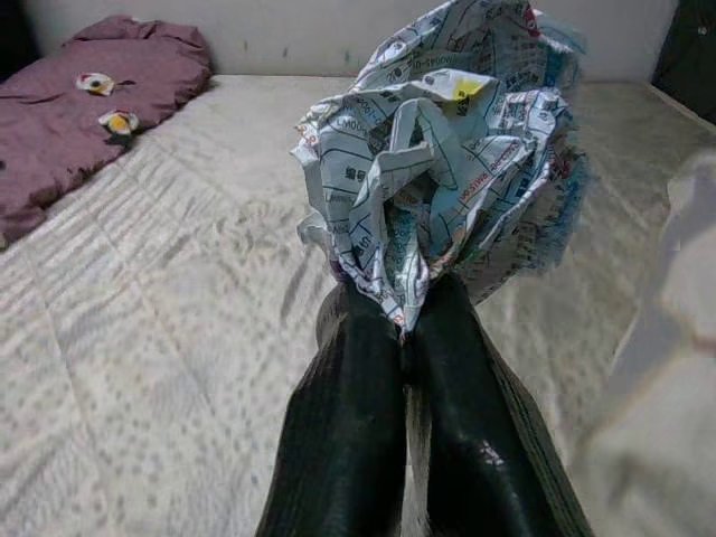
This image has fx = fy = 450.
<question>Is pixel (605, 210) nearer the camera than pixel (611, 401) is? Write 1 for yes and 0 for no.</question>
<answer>0</answer>
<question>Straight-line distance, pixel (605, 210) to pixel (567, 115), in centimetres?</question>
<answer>70.3cm</answer>
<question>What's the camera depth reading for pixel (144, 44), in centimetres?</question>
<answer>128.8cm</answer>
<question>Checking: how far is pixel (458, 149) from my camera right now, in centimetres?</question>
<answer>9.4cm</answer>
